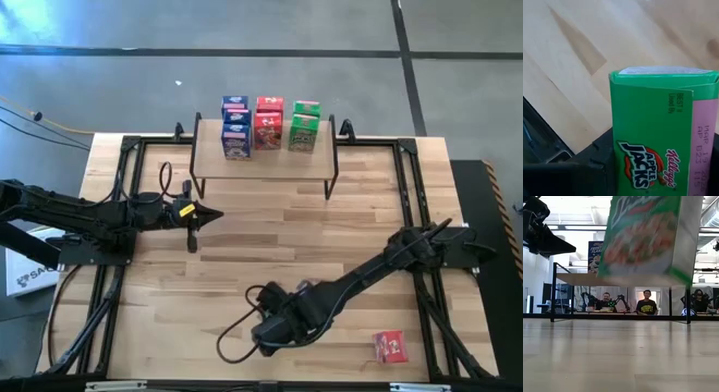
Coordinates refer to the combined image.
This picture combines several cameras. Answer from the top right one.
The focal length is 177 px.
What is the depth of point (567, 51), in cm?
25.3
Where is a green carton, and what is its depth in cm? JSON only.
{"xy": [662, 131], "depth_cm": 6.5}
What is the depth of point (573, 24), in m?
0.248
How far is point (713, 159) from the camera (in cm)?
7.2
